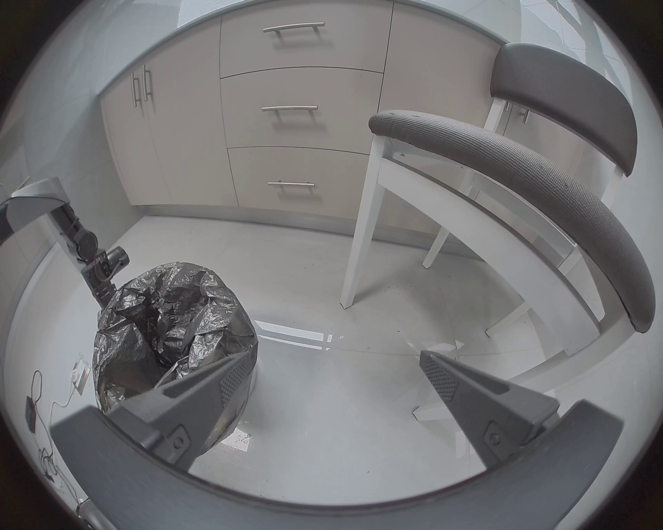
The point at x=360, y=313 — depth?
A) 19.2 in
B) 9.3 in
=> A
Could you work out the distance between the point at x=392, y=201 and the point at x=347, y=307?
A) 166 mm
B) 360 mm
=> B
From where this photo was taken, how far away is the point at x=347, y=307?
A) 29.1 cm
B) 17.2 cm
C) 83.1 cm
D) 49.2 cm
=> D
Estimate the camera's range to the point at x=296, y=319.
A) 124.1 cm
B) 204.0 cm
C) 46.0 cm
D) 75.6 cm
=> C
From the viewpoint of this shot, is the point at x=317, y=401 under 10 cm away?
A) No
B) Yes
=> A
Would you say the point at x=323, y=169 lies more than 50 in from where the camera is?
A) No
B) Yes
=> A
